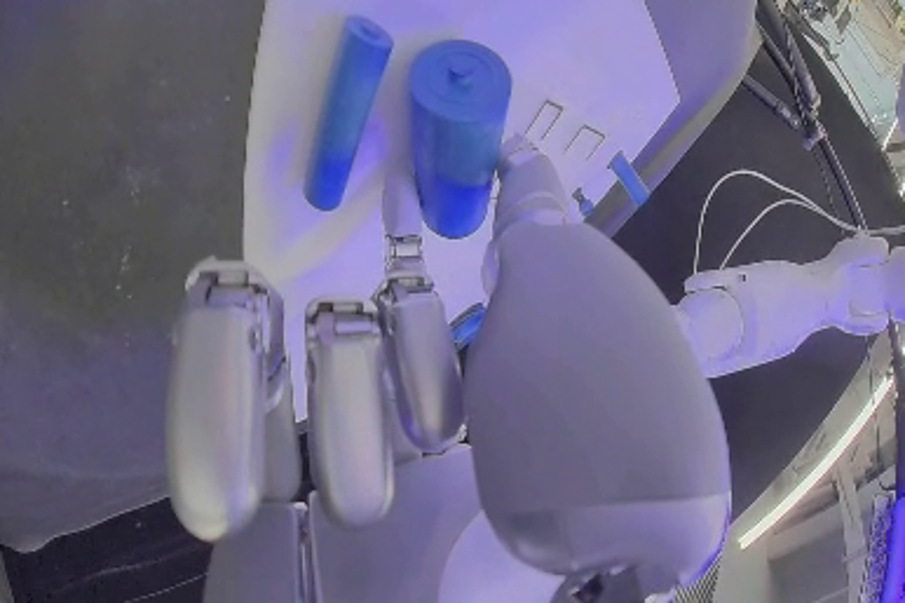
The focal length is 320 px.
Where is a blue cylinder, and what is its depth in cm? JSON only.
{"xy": [364, 48], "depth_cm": 7.0}
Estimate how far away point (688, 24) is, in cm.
19.3
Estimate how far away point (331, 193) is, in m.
0.094
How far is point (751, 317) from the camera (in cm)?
31.3
